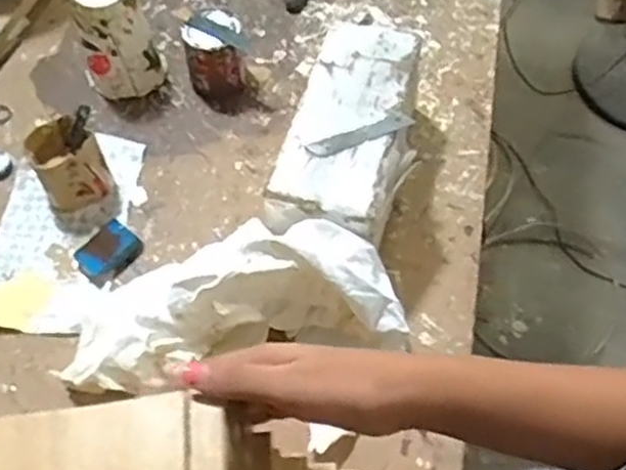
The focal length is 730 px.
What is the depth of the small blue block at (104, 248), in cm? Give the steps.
Opposite edges: (84, 275), (133, 230)
Physical size ≈ 6.3 cm
Size in the image = √((133 − 84)² + (275 − 230)²) = 67 px
Depth = focal length × physical size / size in the image = 730 × 6.3 / 67 = 68.6 cm
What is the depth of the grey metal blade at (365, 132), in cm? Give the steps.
Opposite edges: (308, 153), (410, 116)
Physical size ≈ 9.7 cm
Size in the image = √((410 − 308)² + (153 − 116)²) = 109 px
Depth = focal length × physical size / size in the image = 730 × 9.7 / 109 = 65.0 cm
